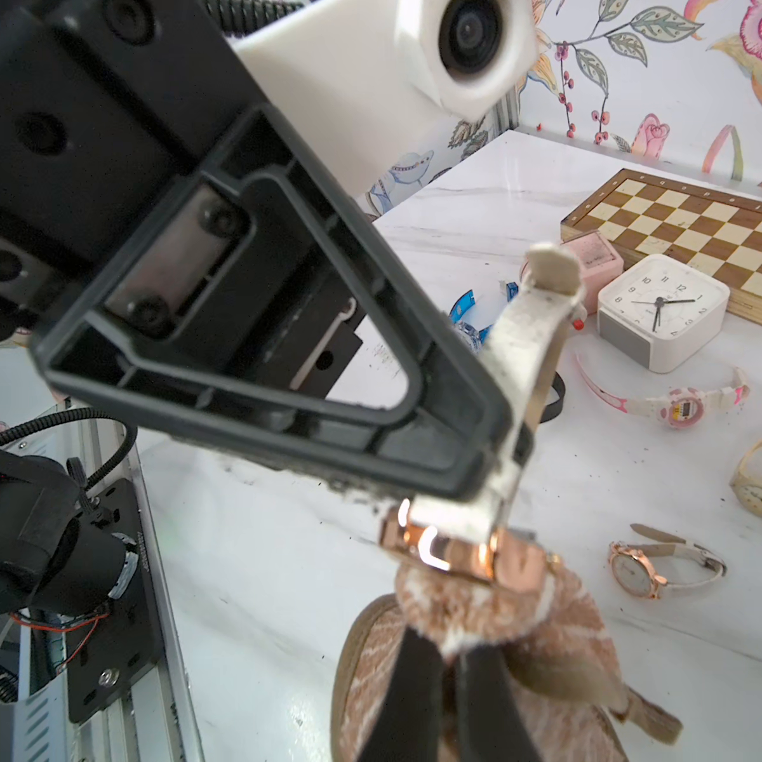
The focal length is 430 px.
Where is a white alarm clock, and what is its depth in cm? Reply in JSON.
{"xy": [663, 303], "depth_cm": 38.3}
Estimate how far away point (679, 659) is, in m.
0.257
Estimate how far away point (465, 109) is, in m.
0.113
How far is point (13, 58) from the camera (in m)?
0.063
